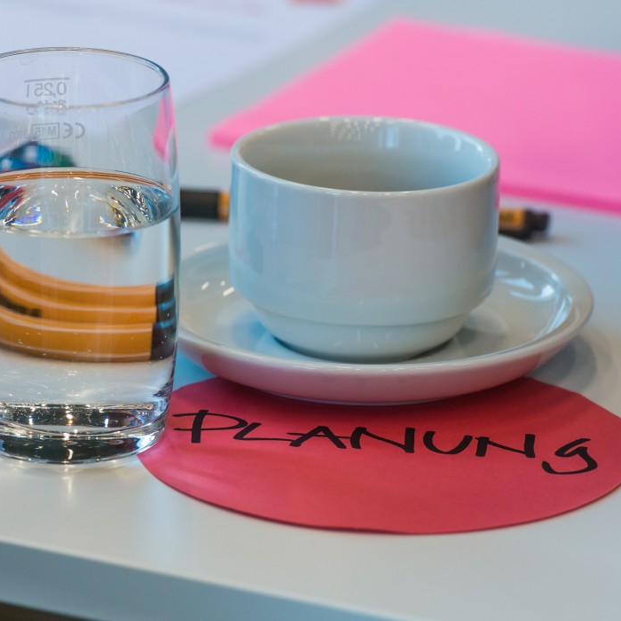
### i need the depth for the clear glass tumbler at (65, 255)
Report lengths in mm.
491 mm.

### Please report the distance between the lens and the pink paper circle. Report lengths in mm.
It's 517 mm away.

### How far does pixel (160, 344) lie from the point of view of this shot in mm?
Depth: 511 mm.

